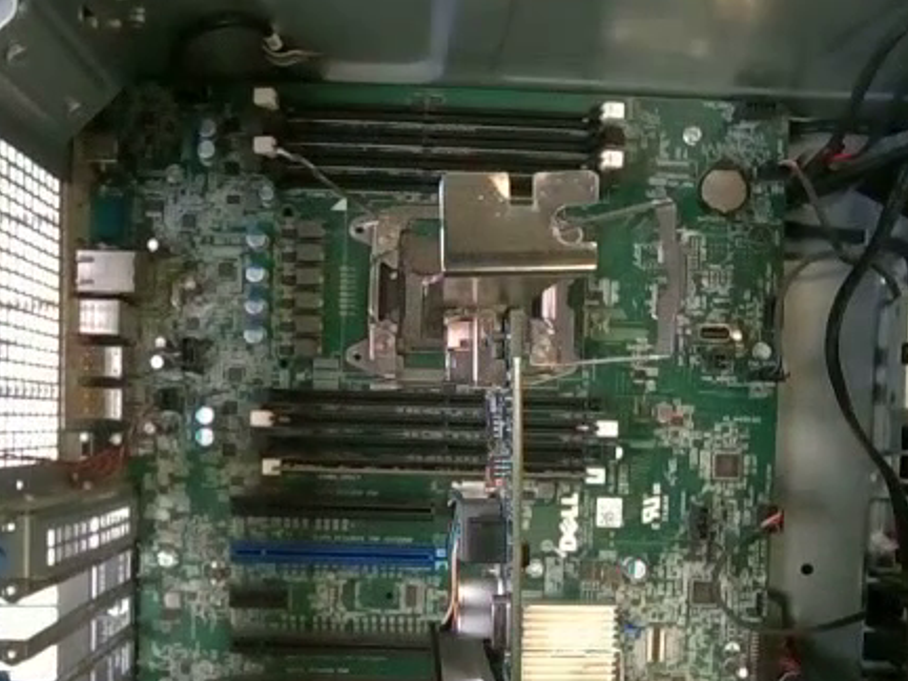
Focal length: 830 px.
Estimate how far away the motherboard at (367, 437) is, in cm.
36.9
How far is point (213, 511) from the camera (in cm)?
36.8
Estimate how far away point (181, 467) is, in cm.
36.7
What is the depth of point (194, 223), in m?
0.361
